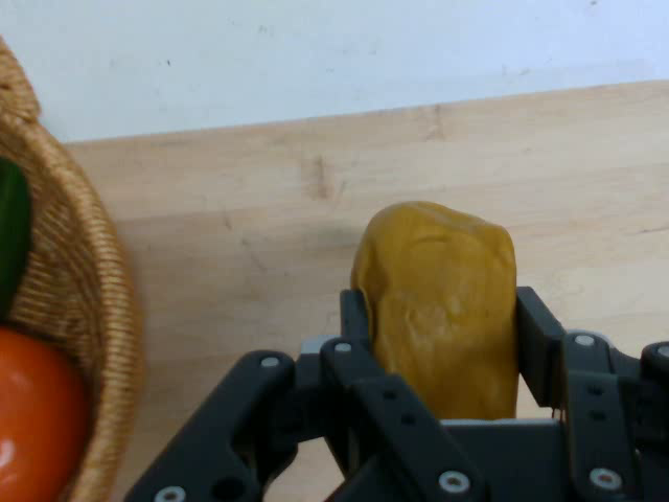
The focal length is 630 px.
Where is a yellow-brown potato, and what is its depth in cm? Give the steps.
Position in the image: (445, 302)
Edges: (367, 311), (516, 308)
Span in the image = sqrt((516 - 367)**2 + (311 - 308)**2) = 149 px
Physical span ~ 4.2 cm
Depth = focal length * physical span / span in the image = 630 * 4.2 / 149 = 17.8 cm
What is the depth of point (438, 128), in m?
0.32
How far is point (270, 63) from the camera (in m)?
0.35
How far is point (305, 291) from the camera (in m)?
0.31
